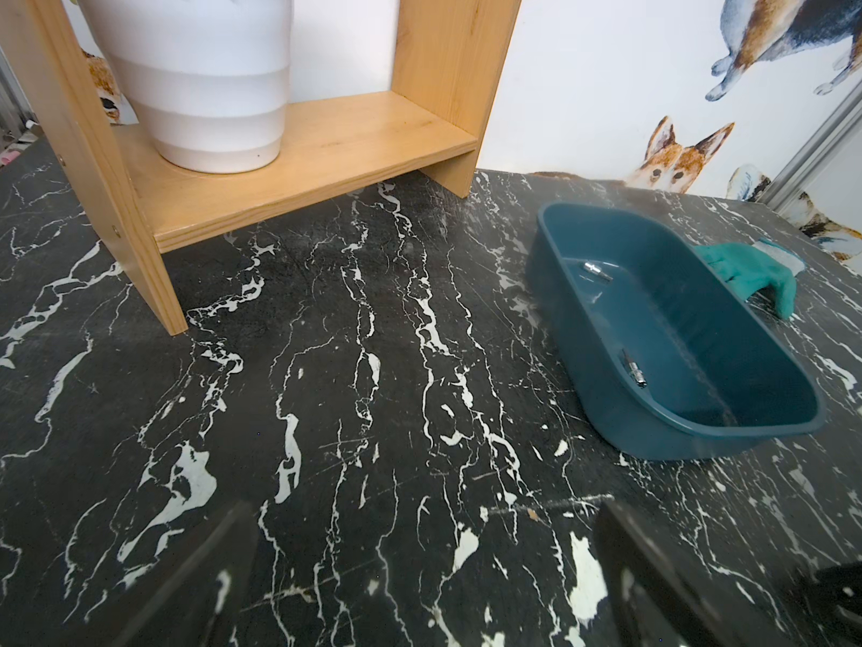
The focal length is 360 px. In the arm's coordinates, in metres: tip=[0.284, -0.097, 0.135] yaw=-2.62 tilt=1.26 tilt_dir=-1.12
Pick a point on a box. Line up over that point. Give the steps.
Box: at (621, 404)
Spot straight below the gripper: (378, 607)
Error right in the picture ≈ 0.147 m
Error up in the picture ≈ 0.098 m
Picture right, in the arm's axes = (cos(yaw), sin(yaw)) = (cos(-2.62), sin(-2.62)) = (-0.867, -0.498)
Picture up, in the arm's axes = (-sin(yaw), cos(yaw)) = (0.498, -0.867)
Move = error right · picture right + error up · picture up = 0.147 · (-0.867, -0.498) + 0.098 · (0.498, -0.867) = (-0.079, -0.158) m
Target = tip + move = (0.284, -0.097) + (-0.079, -0.158) = (0.205, -0.255) m
Length of the move = √((-0.079)² + (-0.158)²) = 0.177 m
Lined up already (within 0.02 m)? 0.177 ≥ 0.02, so no
